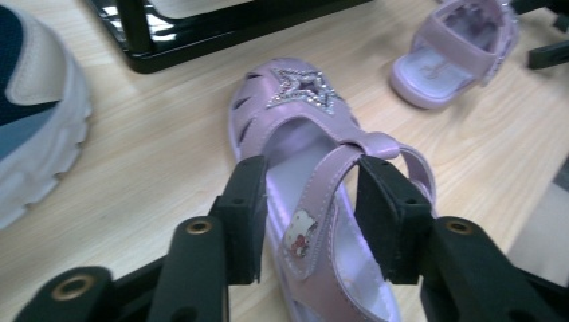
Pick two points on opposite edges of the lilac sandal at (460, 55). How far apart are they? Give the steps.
True span ≈ 6.3 cm
Opposite edges: (420, 26), (491, 77)
Span in pixels = √((491 − 420)² + (77 − 26)²) = 87 px
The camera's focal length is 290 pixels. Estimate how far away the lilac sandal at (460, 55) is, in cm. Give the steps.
Depth = focal length × true span ÷ span in pixels = 290 × 6.3 ÷ 87 = 21.0 cm
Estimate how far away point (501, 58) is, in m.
0.212
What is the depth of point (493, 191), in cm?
21.2
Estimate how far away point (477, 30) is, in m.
0.293
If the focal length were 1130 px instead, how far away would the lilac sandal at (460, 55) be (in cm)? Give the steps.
Depth = focal length × true span ÷ span in pixels = 1130 × 6.3 ÷ 87 = 81.8 cm
